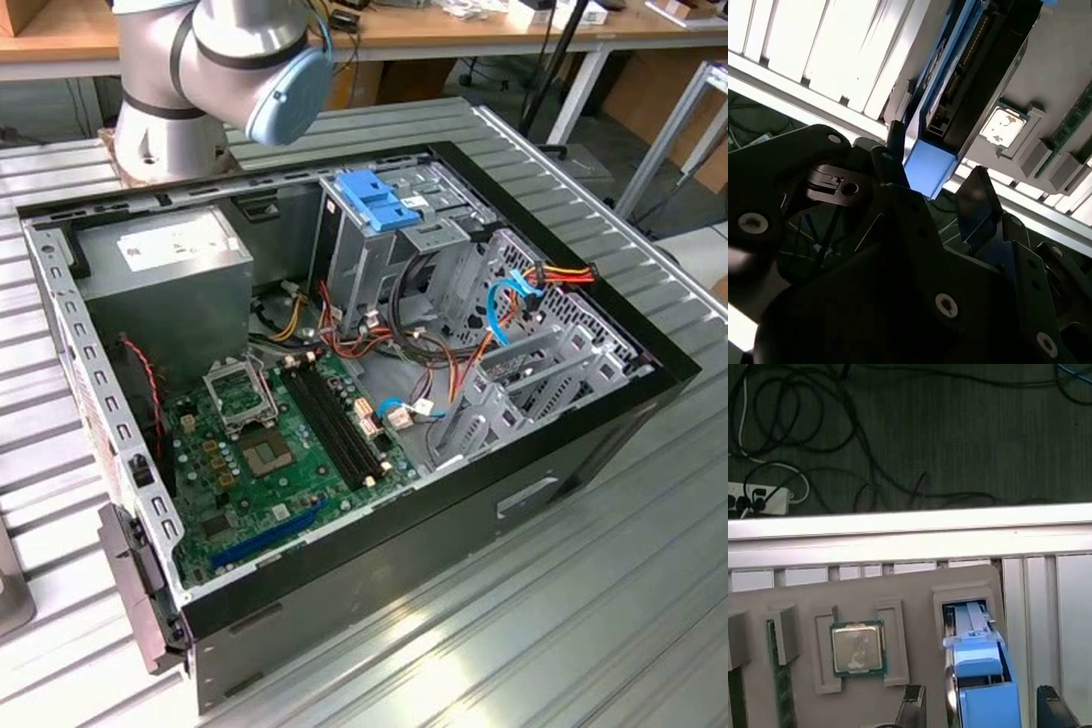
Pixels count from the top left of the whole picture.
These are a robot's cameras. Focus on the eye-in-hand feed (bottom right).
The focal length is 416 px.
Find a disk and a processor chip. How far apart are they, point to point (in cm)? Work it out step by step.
Disk: at (975, 649), depth ≈ 15.8 cm
Processor chip: at (855, 647), depth ≈ 28.5 cm
Gap in the image plane ≈ 8.4 cm
Depth gap = 28.5 − 15.8 = 12.7 cm
Straight-line distance = √(gap in the image plane² + depth gap²) = √(8.4² + 12.7²) = 15.2 cm
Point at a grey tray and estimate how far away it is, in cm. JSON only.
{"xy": [832, 593], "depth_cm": 29.7}
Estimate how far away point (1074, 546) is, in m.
0.308
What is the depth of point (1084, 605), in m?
0.308
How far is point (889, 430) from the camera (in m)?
1.144
